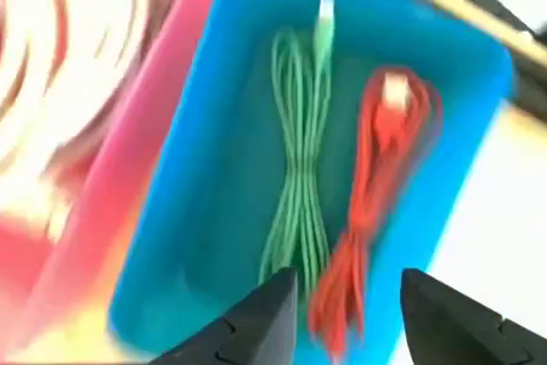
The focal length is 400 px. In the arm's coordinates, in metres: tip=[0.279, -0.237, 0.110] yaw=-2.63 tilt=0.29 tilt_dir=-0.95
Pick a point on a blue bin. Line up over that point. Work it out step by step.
Blue bin: at (189, 274)
Spot straight below the gripper: (341, 234)
Error right in the image ≈ -0.087 m
Error up in the image ≈ -0.024 m
Image right, in the arm's axes = (cos(yaw), sin(yaw)) = (cos(-2.63), sin(-2.63)) = (-0.872, -0.490)
Image up, in the arm's axes = (-sin(yaw), cos(yaw)) = (0.490, -0.872)
Move = error right × image right + error up × image up = -0.087 × (-0.872, -0.490) + (-0.024) × (0.490, -0.872) = (0.064, 0.064) m
New position = tip + move = (0.279, -0.237) + (0.064, 0.064) = (0.343, -0.173) m
Length of the move = √(0.064² + 0.064²) = 0.091 m
Lined up before the move (within 0.02 m)? 0.091 ≥ 0.02, so no
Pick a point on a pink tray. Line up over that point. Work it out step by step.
Pink tray: at (10, 280)
Spot straight below the gripper: (341, 234)
Error right in the image ≈ -0.198 m
Error up in the image ≈ -0.031 m
Image right, in the arm's axes = (cos(yaw), sin(yaw)) = (cos(-2.63), sin(-2.63)) = (-0.872, -0.490)
Image up, in the arm's axes = (-sin(yaw), cos(yaw)) = (0.490, -0.872)
Move = error right × image right + error up × image up = -0.198 × (-0.872, -0.490) + (-0.031) × (0.490, -0.872) = (0.157, 0.124) m
New position = tip + move = (0.279, -0.237) + (0.157, 0.124) = (0.436, -0.113) m
Length of the move = √(0.157² + 0.124²) = 0.200 m
Lined up before the move (within 0.02 m)? 0.200 ≥ 0.02, so no
